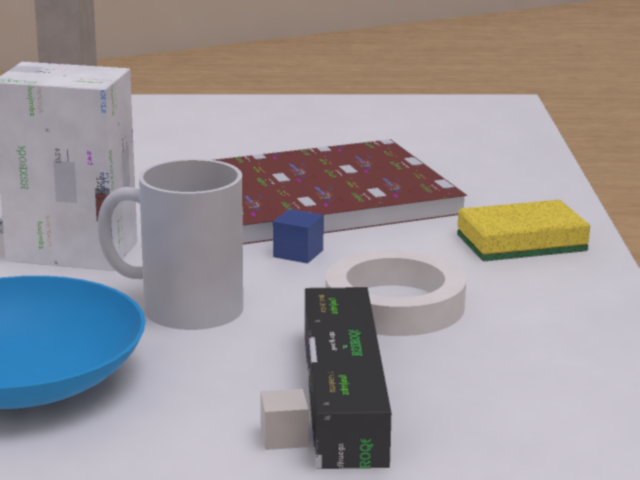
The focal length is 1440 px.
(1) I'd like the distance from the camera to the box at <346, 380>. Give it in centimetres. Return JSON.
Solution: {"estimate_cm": 91.5}
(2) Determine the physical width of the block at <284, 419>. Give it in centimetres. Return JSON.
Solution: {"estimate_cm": 2.9}
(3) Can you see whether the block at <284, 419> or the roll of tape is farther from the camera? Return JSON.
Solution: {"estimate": "roll of tape"}
